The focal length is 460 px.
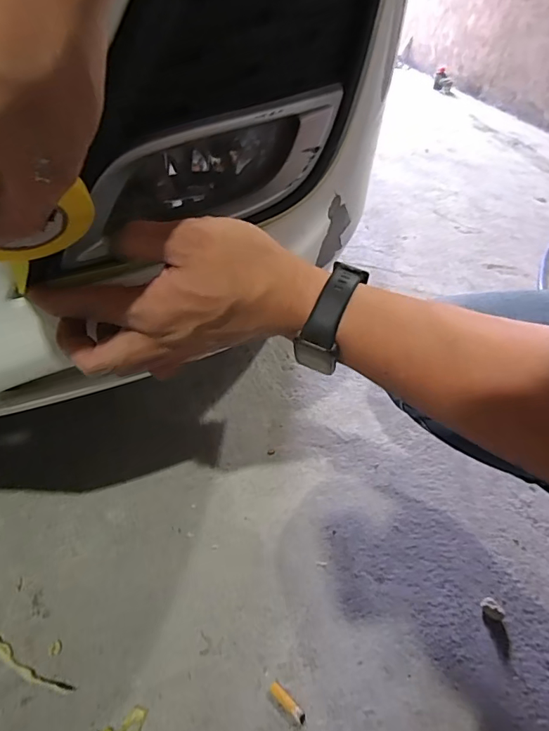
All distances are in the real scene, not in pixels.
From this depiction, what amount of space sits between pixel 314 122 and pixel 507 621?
0.51 m

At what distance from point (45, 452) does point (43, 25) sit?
507mm

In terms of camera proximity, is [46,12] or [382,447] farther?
[382,447]

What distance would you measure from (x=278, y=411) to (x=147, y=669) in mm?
355

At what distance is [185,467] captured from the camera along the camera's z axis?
1.905 ft

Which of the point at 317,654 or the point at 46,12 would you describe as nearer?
the point at 46,12

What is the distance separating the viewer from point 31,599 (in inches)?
17.24

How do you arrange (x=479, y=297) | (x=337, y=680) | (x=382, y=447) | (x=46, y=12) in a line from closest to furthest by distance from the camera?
(x=46, y=12) → (x=337, y=680) → (x=479, y=297) → (x=382, y=447)

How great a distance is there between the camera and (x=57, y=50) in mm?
147

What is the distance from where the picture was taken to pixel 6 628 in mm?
415

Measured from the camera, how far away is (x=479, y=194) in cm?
160.6

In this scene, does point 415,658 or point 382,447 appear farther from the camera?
point 382,447

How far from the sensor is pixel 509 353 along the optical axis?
225 mm

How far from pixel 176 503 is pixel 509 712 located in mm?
371

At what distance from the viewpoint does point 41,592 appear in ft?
1.46

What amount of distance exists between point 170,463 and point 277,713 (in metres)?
0.29

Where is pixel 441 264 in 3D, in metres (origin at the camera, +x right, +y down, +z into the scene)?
(0.395, -0.243, 1.126)

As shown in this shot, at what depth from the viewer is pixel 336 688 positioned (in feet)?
1.38

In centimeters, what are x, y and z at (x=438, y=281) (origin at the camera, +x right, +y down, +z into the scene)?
(36.5, -19.1, 106.0)

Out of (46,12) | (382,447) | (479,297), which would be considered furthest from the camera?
(382,447)

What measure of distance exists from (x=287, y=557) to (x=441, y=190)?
1.44m

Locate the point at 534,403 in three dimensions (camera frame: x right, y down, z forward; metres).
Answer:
(0.116, 0.017, 0.215)

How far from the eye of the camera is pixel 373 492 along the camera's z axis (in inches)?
23.21
